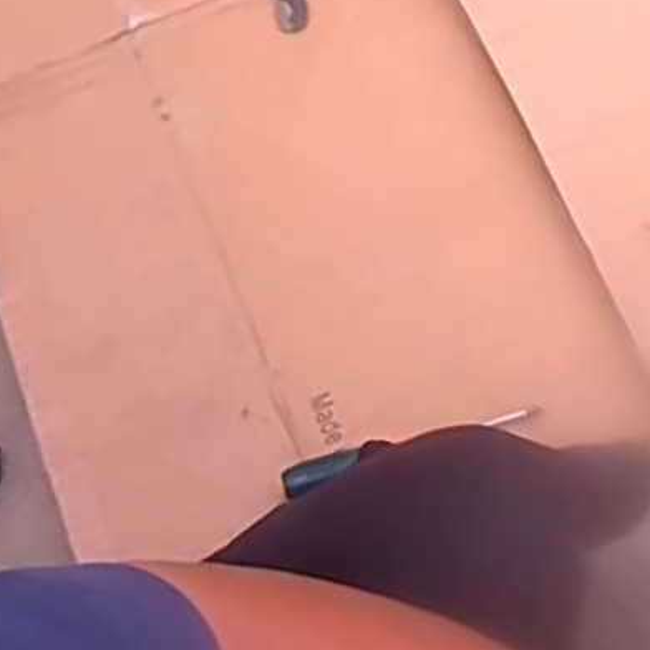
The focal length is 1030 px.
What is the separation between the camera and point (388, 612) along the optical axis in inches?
14.38

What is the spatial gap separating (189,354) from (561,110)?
403 millimetres

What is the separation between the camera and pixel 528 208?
0.923 m

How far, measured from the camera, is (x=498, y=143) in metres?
0.946

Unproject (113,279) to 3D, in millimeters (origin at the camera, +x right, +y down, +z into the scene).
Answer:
(-189, -42, 973)

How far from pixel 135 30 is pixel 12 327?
1.027ft

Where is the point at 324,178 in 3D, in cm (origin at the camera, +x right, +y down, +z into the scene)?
(0.1, -13.6, 96.2)

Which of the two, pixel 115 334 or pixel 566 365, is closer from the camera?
pixel 566 365

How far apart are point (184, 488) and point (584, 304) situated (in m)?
0.376

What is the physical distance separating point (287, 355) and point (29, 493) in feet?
0.799

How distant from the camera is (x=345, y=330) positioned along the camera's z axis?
3.028 feet

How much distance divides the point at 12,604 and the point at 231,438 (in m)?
0.614

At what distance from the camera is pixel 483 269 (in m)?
0.916

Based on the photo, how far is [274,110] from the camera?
3.283ft

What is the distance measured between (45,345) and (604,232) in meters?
0.508

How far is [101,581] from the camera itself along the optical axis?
328 millimetres

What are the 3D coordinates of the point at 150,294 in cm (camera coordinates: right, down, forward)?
(-15.5, -2.8, 96.0)

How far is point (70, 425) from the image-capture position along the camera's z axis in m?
0.927

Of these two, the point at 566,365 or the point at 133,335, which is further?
the point at 133,335

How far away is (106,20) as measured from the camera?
1.050 m

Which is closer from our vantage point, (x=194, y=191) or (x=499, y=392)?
(x=499, y=392)
